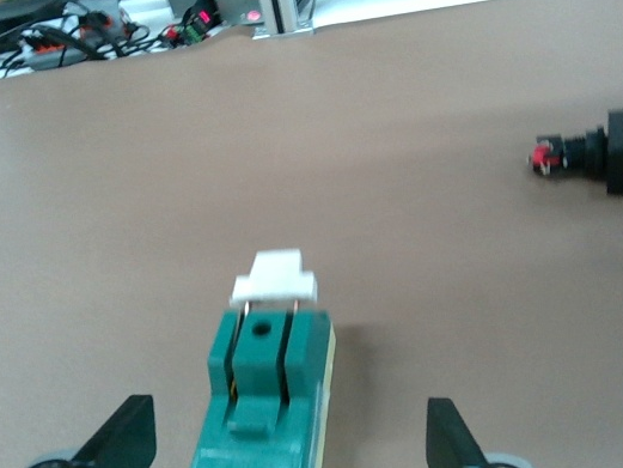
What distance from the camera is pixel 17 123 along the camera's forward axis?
55.7 cm

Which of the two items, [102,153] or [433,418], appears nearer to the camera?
[433,418]

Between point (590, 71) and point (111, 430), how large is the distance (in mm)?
463

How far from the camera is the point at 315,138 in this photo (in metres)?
0.405

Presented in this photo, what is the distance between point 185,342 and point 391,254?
13.1 centimetres

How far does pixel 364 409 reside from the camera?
20.8 centimetres

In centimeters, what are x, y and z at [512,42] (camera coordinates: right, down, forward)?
(21.2, -20.2, 48.8)

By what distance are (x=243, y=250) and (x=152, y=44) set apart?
1.785ft

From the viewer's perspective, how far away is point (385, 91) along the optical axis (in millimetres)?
450

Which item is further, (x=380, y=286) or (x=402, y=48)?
(x=402, y=48)

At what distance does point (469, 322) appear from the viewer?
0.235 metres

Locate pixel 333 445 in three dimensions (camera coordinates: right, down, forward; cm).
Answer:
(0.9, 9.2, 19.8)

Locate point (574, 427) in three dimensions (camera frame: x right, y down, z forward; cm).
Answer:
(10.9, 8.0, 18.6)

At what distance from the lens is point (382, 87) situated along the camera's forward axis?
0.458 meters

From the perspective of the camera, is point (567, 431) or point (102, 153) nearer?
point (567, 431)

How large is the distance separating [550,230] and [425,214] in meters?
0.076

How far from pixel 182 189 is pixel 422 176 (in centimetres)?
19.1

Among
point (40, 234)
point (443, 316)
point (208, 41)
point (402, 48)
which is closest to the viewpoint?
point (443, 316)

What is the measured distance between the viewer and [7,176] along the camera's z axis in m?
0.453

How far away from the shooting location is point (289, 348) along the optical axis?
18.3 cm

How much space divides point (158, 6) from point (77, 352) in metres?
0.833

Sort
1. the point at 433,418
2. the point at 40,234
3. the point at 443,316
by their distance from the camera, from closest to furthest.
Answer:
the point at 433,418, the point at 443,316, the point at 40,234

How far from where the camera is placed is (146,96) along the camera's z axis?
54.8cm
